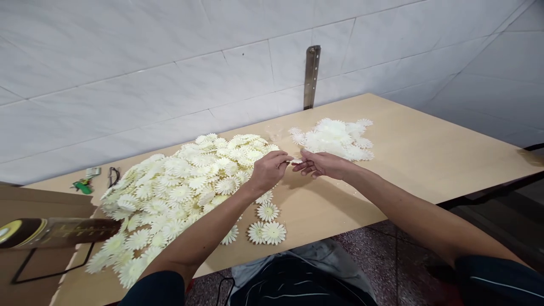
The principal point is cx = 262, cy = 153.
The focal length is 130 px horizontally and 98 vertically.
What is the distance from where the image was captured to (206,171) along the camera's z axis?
395 millimetres

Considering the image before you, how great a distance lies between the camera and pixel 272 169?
29.2 cm

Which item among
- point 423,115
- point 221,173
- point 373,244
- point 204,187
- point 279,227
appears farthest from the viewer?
point 373,244

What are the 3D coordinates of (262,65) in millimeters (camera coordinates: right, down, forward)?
(-1, -412, 466)

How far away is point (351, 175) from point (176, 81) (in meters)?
0.624

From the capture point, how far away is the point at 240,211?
289 mm

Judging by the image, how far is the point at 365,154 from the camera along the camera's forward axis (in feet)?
1.404

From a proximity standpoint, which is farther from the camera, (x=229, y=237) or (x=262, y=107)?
(x=262, y=107)

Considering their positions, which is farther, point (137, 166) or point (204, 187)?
point (137, 166)

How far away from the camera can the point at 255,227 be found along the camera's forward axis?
33.3 cm

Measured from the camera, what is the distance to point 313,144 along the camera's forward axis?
461 mm

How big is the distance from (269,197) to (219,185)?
0.494 ft

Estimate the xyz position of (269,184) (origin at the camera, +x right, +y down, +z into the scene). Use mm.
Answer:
(16, 90, 298)

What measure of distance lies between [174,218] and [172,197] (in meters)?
0.082

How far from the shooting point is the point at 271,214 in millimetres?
350

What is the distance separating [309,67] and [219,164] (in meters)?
0.597

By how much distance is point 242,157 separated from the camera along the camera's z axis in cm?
46.1

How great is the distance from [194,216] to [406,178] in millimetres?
611

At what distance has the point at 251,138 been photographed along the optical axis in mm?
520

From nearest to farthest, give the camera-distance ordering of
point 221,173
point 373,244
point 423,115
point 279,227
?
point 279,227 → point 221,173 → point 423,115 → point 373,244

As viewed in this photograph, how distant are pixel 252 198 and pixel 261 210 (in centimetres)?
10.1

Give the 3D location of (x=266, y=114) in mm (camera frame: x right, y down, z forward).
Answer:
(21, -264, 667)

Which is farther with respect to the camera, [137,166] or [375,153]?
[137,166]
